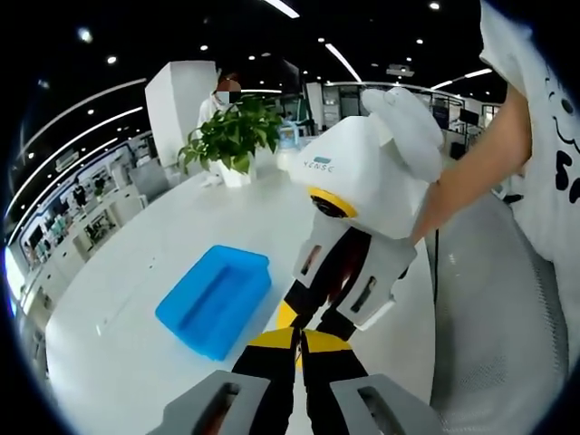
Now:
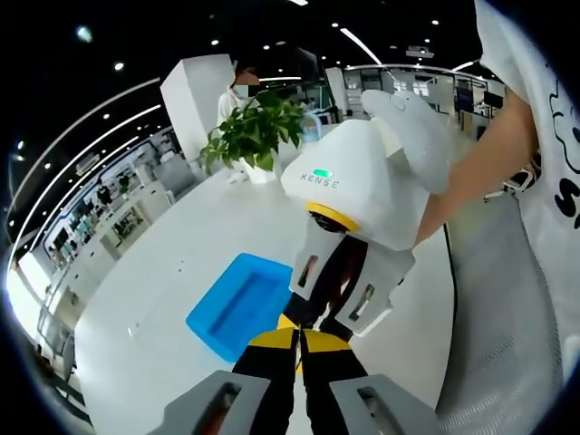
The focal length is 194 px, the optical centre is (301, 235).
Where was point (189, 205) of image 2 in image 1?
[164, 205]
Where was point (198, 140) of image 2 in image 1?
[174, 146]
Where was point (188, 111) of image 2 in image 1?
[169, 115]
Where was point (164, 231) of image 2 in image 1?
[137, 230]
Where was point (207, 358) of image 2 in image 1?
[178, 352]
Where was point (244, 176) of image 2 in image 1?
[219, 179]
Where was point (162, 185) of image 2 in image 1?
[136, 189]
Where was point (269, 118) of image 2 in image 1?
[249, 122]
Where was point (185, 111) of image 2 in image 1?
[165, 115]
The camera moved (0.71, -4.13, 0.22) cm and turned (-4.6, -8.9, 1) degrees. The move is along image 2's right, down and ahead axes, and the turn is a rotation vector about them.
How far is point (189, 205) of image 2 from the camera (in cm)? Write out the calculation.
Same point in image 1: (164, 205)
Lens distortion: too large to triangulate
Estimated depth ~ 77.4 cm
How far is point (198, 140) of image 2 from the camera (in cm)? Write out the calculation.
Same point in image 1: (174, 146)
Lens distortion: too large to triangulate
Estimated depth ~ 211.5 cm
